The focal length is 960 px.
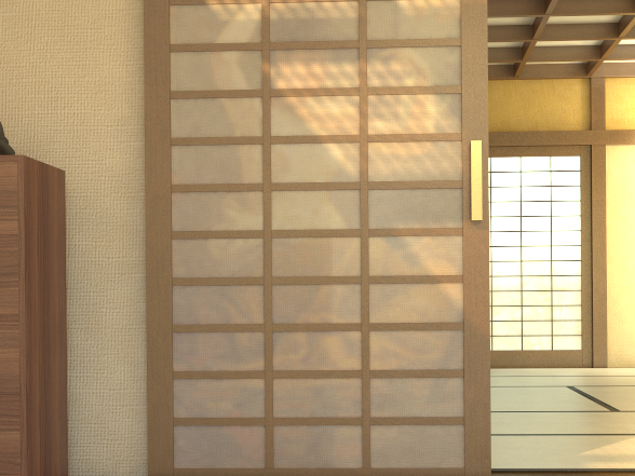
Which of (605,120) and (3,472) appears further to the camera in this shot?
(605,120)

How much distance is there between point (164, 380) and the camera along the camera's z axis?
146 inches

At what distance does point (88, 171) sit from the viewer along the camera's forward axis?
12.8ft

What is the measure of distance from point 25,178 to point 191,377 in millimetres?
968

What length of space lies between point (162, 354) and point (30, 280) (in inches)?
24.2

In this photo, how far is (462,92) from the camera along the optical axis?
366 cm

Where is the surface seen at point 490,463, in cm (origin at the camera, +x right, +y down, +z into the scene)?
(66, 86, 356)

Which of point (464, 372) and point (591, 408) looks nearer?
point (464, 372)

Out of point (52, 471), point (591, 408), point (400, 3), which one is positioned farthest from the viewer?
point (591, 408)

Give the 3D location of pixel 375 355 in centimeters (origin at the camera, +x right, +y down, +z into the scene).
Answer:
(22, 45, 364)

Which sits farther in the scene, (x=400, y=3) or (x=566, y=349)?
(x=566, y=349)

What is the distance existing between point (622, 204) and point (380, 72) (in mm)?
6430

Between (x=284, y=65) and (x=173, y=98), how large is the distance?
449mm

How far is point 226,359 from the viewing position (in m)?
3.69

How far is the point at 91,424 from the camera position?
3.82 metres

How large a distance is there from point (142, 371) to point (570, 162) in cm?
673

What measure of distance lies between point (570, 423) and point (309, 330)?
217 centimetres

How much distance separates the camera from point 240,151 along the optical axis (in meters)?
3.74

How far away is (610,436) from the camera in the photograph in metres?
4.65

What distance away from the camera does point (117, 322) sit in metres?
3.84

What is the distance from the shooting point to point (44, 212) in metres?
3.48

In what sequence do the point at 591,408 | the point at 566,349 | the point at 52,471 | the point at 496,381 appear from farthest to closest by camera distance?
the point at 566,349
the point at 496,381
the point at 591,408
the point at 52,471

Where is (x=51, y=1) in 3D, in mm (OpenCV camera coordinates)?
(-1059, -939, 3945)
